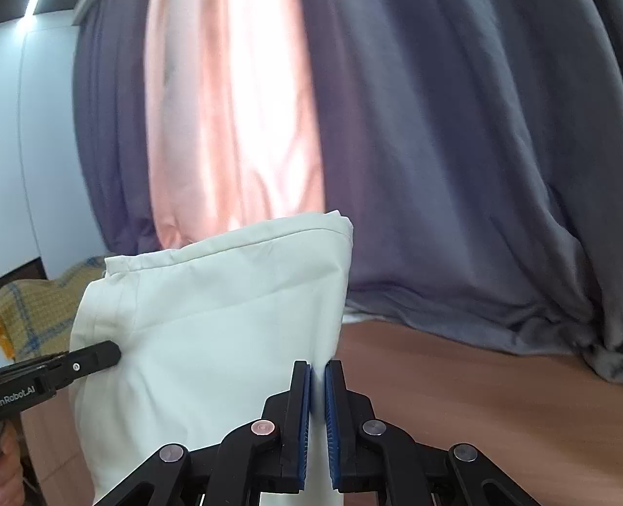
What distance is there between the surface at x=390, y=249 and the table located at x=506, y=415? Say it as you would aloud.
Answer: thirty centimetres
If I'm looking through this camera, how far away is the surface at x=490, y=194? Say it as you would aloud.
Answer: forty centimetres
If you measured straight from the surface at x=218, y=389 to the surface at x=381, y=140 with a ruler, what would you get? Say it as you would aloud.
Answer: thirty-six centimetres
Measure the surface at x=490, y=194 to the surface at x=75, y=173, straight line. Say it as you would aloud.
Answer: one hundred thirty-five centimetres
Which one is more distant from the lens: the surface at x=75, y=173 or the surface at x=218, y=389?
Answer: the surface at x=75, y=173
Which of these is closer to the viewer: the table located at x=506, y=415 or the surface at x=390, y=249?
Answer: the table located at x=506, y=415
